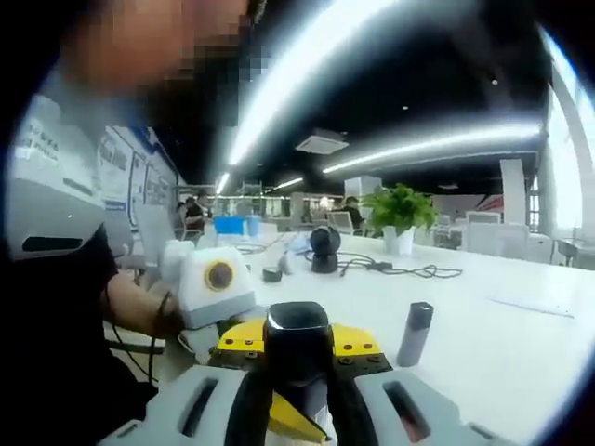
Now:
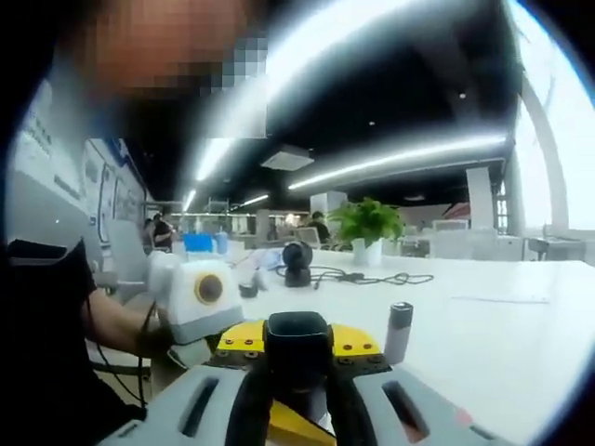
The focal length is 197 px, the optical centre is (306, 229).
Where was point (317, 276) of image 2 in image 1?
[344, 263]
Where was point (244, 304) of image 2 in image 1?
[263, 289]
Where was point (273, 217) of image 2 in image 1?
[308, 201]
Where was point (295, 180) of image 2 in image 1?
[329, 164]
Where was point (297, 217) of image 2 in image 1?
[332, 201]
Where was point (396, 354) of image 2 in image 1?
[411, 356]
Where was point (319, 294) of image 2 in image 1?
[344, 282]
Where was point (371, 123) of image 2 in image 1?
[404, 107]
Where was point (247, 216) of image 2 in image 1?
[282, 199]
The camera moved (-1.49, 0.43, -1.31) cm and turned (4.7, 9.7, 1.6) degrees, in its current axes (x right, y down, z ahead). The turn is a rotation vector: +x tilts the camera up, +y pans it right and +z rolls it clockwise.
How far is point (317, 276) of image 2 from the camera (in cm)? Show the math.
In image 1: (344, 263)
Lens distortion: small
Corrected for the turn = (344, 263) rotated by (-4.7, -9.7, -1.6) degrees = (312, 279)
Disparity in x = 312 − 317 = -5 px, too small to triangulate
Depth by eye ≈ 69.3 cm
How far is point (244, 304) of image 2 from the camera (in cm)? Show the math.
In image 1: (263, 289)
Lens distortion: too large to triangulate
Depth by eye ≈ 41.5 cm
